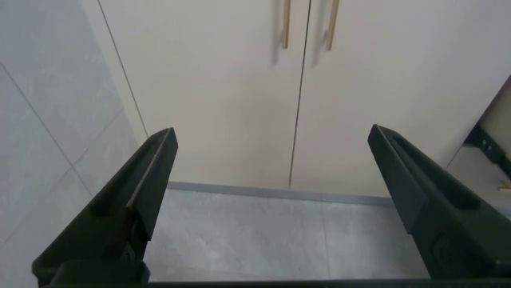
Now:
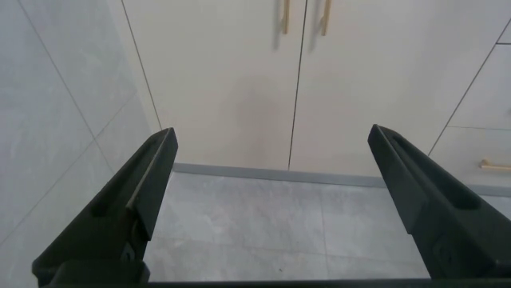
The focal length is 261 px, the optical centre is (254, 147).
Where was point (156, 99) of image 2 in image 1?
[144, 116]
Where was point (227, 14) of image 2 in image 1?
[220, 26]
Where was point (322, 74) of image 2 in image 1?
[326, 90]
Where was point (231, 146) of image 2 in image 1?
[228, 165]
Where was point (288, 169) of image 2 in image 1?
[289, 187]
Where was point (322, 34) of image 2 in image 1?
[327, 48]
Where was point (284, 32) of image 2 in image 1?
[284, 46]
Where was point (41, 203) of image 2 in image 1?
[0, 252]
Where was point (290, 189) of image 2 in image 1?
[290, 208]
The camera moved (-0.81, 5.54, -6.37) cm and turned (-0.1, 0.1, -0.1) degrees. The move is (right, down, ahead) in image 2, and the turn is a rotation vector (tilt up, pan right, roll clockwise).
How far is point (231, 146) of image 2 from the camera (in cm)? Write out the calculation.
Same point in image 1: (228, 165)
Lens distortion: small
Corrected for the turn = (228, 165) rotated by (0.1, -0.1, 0.1) degrees = (228, 164)
Disparity in y = 164 - 146 = 18 px
Pixels from centre = 164 - 147 = 17 px
Depth = (focal length * move down - pixels from centre * move ahead) / disparity = (261 * 5.54 - 17 * (-6.37)) / 18 = (1445.94 - (-108.29)) / 18 = 1554.23 / 18 = 86.3 cm
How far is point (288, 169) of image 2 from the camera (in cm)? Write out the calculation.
Same point in image 1: (289, 187)
Lens distortion: small
Corrected for the turn = (289, 187) rotated by (0.1, -0.1, 0.1) degrees = (288, 187)
Disparity in y = 187 - 169 = 18 px
Pixels from centre = 187 - 147 = 40 px
Depth = (focal length * move down - pixels from centre * move ahead) / disparity = (261 * 5.54 - 40 * (-6.37)) / 18 = (1445.94 - (-254.8)) / 18 = 1700.74 / 18 = 94.5 cm
